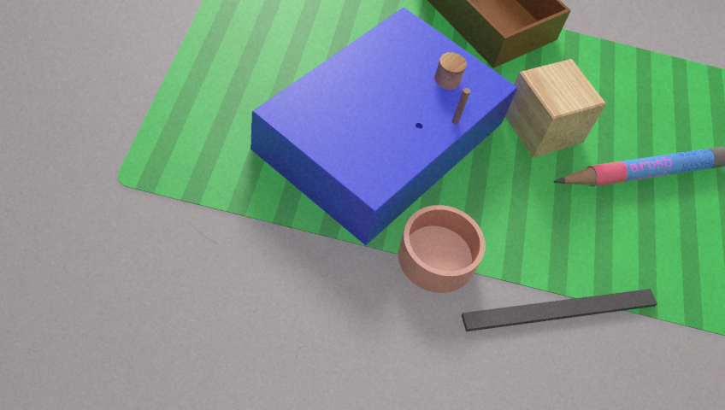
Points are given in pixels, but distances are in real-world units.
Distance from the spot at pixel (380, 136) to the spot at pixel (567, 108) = 12.9cm
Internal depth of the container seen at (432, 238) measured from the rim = 1.8cm
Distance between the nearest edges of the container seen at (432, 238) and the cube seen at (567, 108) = 8.9cm
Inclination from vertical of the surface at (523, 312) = 90°
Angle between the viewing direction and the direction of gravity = 35°
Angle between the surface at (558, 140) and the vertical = 0°
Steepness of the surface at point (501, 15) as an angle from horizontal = 0°
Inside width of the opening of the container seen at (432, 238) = 4.4cm
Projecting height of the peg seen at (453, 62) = 1.7cm
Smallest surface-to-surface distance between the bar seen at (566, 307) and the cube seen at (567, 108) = 11.1cm
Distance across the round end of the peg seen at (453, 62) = 1.8cm
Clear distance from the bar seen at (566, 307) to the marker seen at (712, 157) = 8.0cm
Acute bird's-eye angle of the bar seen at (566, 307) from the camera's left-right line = 12°
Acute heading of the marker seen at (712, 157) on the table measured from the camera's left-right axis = 15°
